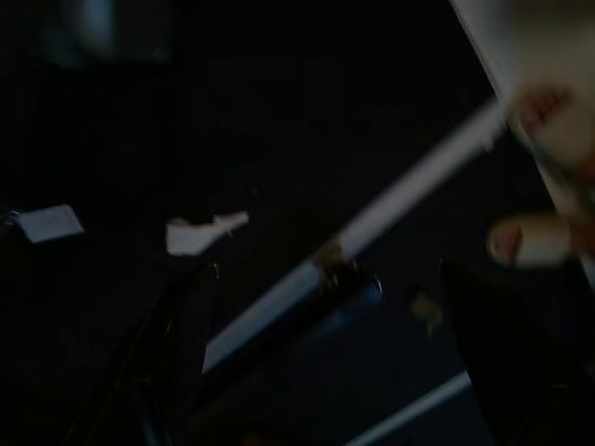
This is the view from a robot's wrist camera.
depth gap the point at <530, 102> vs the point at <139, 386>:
68.3 centimetres.
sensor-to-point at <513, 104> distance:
75.0 centimetres.
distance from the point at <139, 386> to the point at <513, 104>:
86.6 centimetres.
